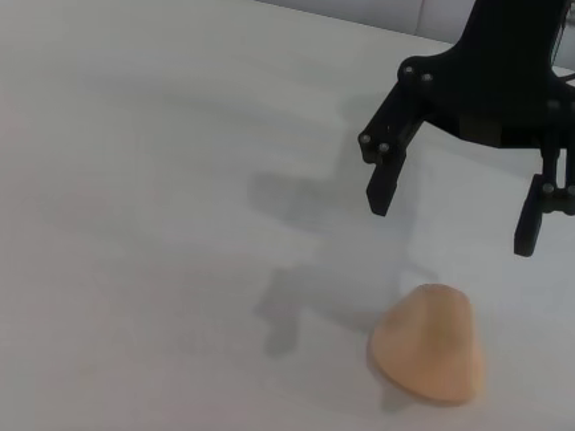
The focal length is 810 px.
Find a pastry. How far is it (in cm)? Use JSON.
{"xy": [433, 341], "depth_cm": 41.7}
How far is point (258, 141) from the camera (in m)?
0.595
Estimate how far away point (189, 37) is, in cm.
73.9
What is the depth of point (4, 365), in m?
0.375
